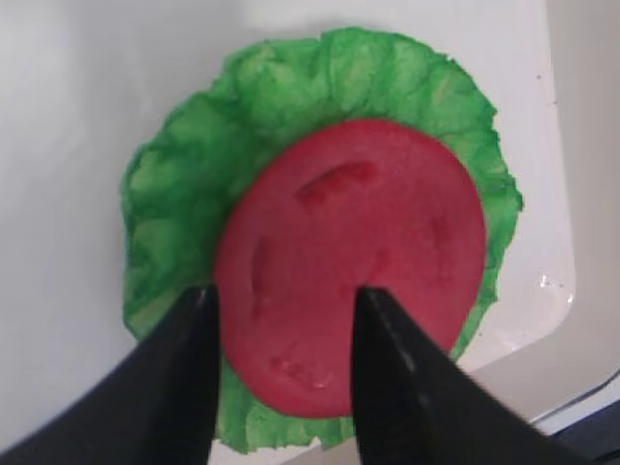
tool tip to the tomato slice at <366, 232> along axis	0.044 meters
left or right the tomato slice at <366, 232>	Right
